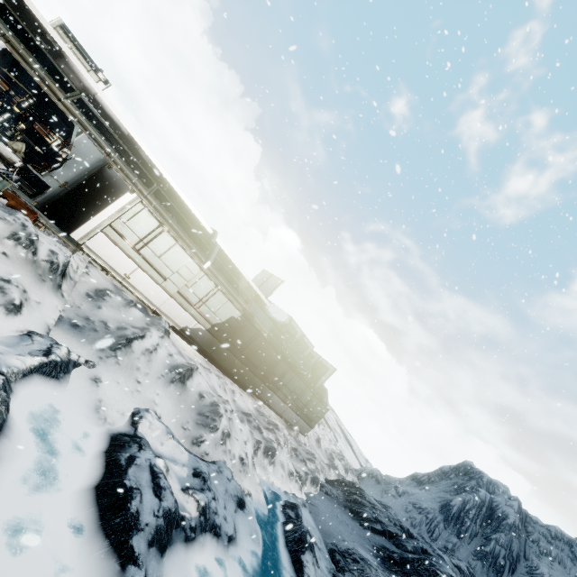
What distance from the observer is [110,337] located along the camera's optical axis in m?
7.92

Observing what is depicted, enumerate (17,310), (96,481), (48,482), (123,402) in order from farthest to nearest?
(123,402) > (17,310) > (96,481) > (48,482)

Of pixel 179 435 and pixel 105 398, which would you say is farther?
pixel 179 435

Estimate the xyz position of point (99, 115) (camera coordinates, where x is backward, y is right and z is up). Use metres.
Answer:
(-10.38, -6.79, 6.21)

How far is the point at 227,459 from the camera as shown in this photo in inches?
351

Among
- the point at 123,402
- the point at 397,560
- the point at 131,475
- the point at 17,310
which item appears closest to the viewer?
the point at 131,475

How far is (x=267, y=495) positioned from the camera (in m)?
11.0

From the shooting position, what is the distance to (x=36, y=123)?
14844 mm

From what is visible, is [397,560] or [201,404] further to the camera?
[397,560]

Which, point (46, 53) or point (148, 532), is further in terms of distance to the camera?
point (46, 53)

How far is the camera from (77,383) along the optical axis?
6184mm

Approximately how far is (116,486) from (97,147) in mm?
10408

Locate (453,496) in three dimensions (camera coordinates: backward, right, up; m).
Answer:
(-28.53, 16.27, -20.55)

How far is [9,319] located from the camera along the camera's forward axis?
5.78m

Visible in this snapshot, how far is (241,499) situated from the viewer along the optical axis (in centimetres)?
785

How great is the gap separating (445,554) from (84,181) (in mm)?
26873

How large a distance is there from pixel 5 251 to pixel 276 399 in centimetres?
1486

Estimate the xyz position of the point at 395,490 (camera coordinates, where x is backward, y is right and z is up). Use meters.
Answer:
(-28.23, 10.46, -19.81)

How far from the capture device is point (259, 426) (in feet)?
41.2

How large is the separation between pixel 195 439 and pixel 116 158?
10.0 metres

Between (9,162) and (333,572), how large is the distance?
68.6 ft

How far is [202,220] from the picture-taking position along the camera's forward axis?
602 inches

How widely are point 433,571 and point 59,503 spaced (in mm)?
14281
